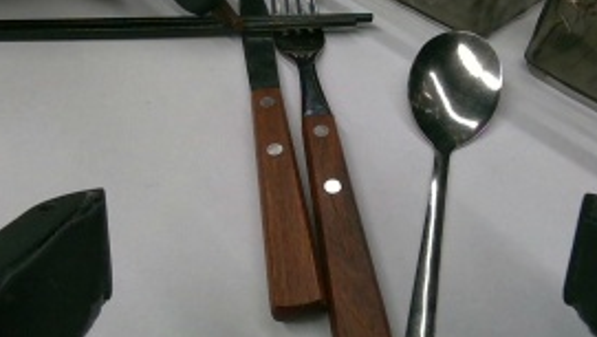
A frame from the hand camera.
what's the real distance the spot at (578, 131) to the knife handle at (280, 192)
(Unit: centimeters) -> 11.8 cm
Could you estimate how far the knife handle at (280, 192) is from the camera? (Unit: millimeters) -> 160 mm
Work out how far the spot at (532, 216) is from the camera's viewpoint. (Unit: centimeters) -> 16.1 cm
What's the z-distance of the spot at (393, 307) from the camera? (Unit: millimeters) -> 143 mm
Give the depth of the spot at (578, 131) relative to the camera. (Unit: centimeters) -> 18.5 cm
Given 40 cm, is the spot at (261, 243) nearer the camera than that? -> yes
